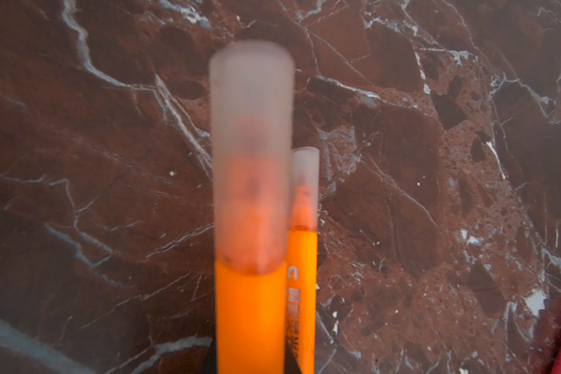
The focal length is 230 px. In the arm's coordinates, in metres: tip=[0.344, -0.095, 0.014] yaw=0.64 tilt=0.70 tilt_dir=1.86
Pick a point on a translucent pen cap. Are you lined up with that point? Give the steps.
Translucent pen cap: at (302, 169)
Spot straight below the gripper: (249, 336)
Gap right in the image ≈ 0.025 m
Gap up in the image ≈ 0.066 m
Image right, in the arm's axes = (cos(yaw), sin(yaw)) = (cos(0.64), sin(0.64)) = (0.802, 0.597)
Image up, in the arm's axes = (-sin(yaw), cos(yaw)) = (-0.597, 0.802)
Move = gap right · image right + gap up · image up = 0.025 · (0.802, 0.597) + 0.066 · (-0.597, 0.802) = (-0.019, 0.068) m
New position = tip + move = (0.344, -0.095) + (-0.019, 0.068) = (0.325, -0.027) m
Length of the move = √((-0.019)² + 0.068²) = 0.071 m
Lined up (within 0.02 m)? 0.071 ≥ 0.02, so no
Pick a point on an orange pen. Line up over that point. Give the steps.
Orange pen: at (302, 242)
Spot straight below the gripper: (249, 336)
Gap right in the image ≈ 0.022 m
Gap up in the image ≈ 0.035 m
Image right, in the arm's axes = (cos(yaw), sin(yaw)) = (cos(0.64), sin(0.64)) = (0.802, 0.597)
Image up, in the arm's axes = (-sin(yaw), cos(yaw)) = (-0.597, 0.802)
Move = gap right · image right + gap up · image up = 0.022 · (0.802, 0.597) + 0.035 · (-0.597, 0.802) = (-0.003, 0.041) m
New position = tip + move = (0.344, -0.095) + (-0.003, 0.041) = (0.341, -0.054) m
Length of the move = √((-0.003)² + 0.041²) = 0.041 m
Lined up already (within 0.02 m)? 0.041 ≥ 0.02, so no
